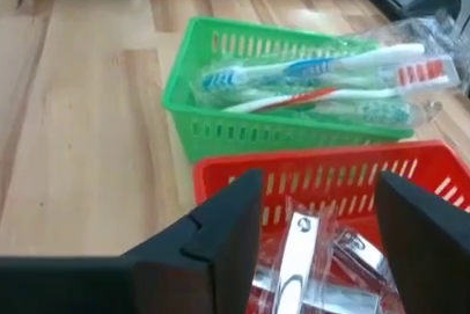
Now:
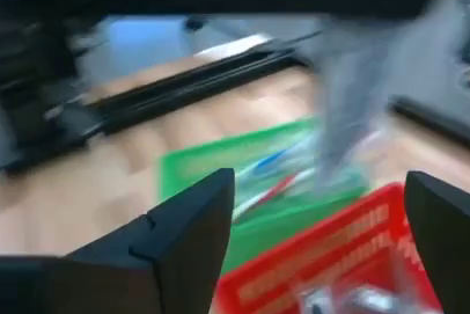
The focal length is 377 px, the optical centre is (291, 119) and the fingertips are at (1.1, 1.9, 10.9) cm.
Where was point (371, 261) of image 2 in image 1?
[370, 214]
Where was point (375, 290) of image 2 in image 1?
[363, 243]
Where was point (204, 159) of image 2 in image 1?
[236, 39]
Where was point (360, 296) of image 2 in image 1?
[347, 242]
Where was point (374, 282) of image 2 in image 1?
[365, 235]
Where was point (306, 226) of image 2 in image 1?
[323, 146]
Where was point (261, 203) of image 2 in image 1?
[281, 105]
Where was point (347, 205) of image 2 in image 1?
[377, 143]
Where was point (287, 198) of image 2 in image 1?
[312, 111]
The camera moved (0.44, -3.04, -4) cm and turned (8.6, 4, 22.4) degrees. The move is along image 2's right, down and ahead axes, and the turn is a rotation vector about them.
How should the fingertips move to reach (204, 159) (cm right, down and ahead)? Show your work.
Match in image 1: (236, 39)
Lens distortion: small
Without the rotation = (236, 39) rotated by (-8.6, -4, -22.4) degrees = (195, 126)
Disparity in y = 126 - 159 = -33 px
Pixels from centre = 126 - 119 = 7 px
Depth = (focal length · move down - pixels from centre · move ahead) / disparity = (377 · (-3.04) - 7 · (-4)) / (-33) = (-1146.08 - (-28)) / (-33) = -1118.08 / (-33) = 33.9 cm
Right of the camera = (x - centre x) · depth / focal length = (204 - 291) · 33.9 / 377 = -7.8 cm
Down from the camera = (y - centre y) · depth / focal length = (159 - 119) · 33.9 / 377 = 3.6 cm
Offset = (right, down, depth) - fingertips = (-7.8, 3.6, 33.9) - (1.1, 1.9, 10.9) = (-8.9, 1.7, 23.0) cm
Would the fingertips close on that exact spot? no
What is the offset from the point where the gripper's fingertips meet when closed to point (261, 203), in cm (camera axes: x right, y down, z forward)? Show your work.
Match in image 1: (281, 105)
Lens distortion: small
Without the rotation = (281, 105) rotated by (-8.6, -4, -22.4) degrees = (261, 170)
Disparity in y = 170 - 203 = -33 px
Pixels from centre = 170 - 119 = 51 px
Depth = (focal length · move down - pixels from centre · move ahead) / disparity = (377 · (-3.04) - 51 · (-4)) / (-33) = (-1146.08 - (-204)) / (-33) = -942.08 / (-33) = 28.5 cm
Right of the camera = (x - centre x) · depth / focal length = (261 - 291) · 28.5 / 377 = -2.3 cm
Down from the camera = (y - centre y) · depth / focal length = (203 - 119) · 28.5 / 377 = 6.4 cm
Offset = (right, down, depth) - fingertips = (-2.3, 6.4, 28.5) - (1.1, 1.9, 10.9) = (-3.4, 4.5, 17.6) cm
Would the fingertips close on that exact spot? no
